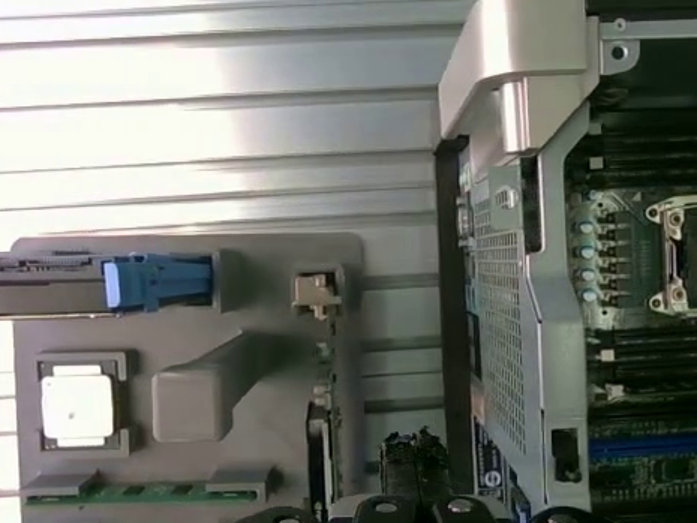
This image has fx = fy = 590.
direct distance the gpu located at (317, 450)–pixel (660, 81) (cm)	24.9
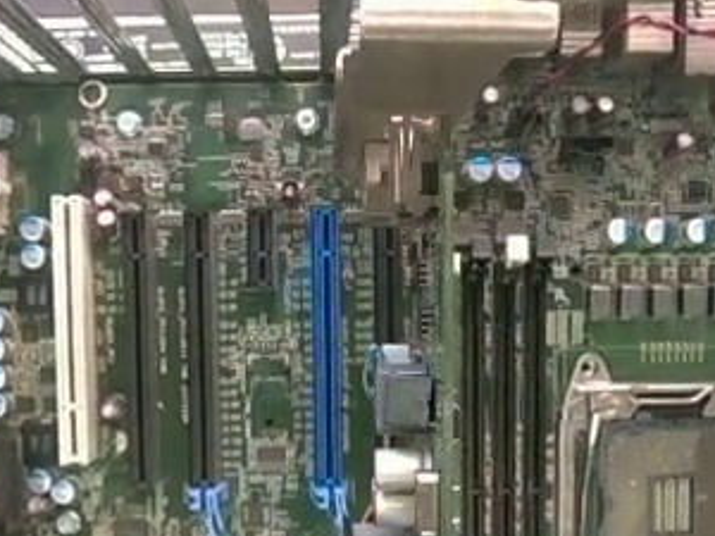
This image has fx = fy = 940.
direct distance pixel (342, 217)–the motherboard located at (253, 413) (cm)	7.1
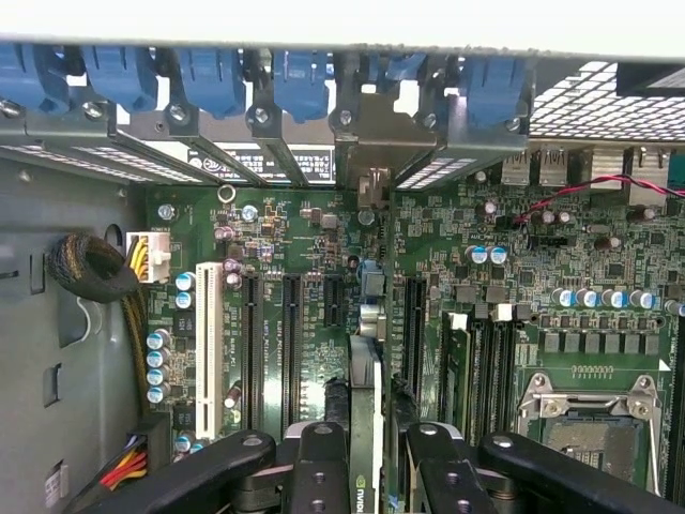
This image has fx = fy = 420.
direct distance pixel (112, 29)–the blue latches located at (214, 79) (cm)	2.9
